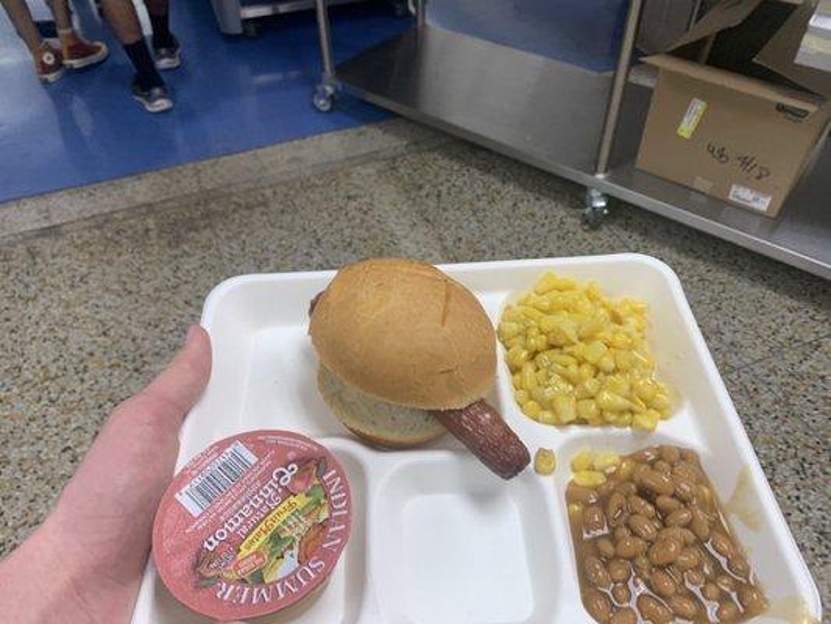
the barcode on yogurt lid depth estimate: 35.8 cm.
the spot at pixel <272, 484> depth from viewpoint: 36.0 cm.
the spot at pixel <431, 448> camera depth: 39.7 cm.
